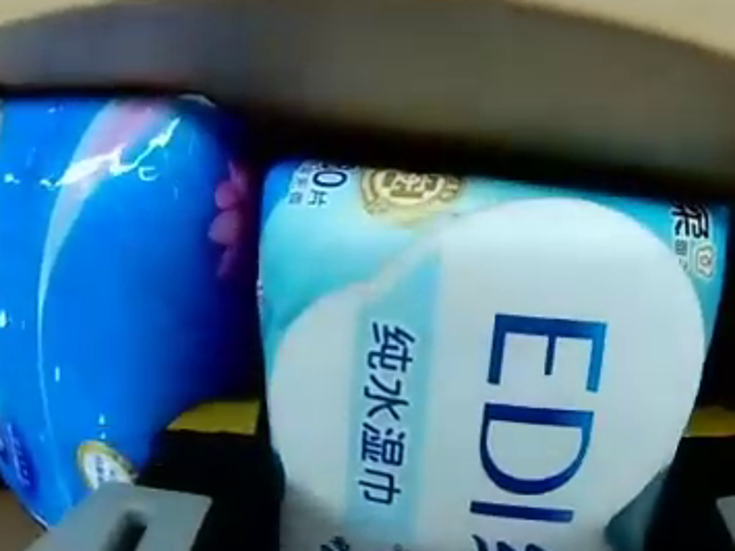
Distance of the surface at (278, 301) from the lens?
I'd estimate 8.3 cm.
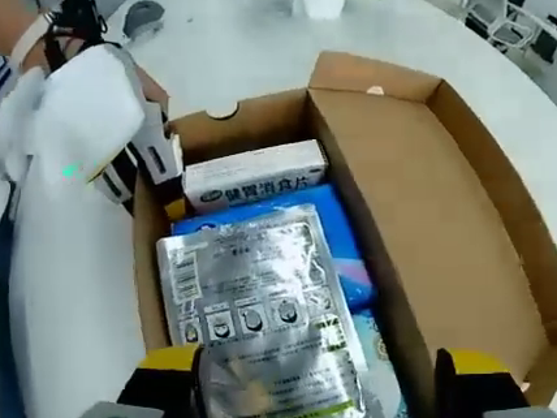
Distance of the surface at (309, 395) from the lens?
I'd estimate 13.6 cm.
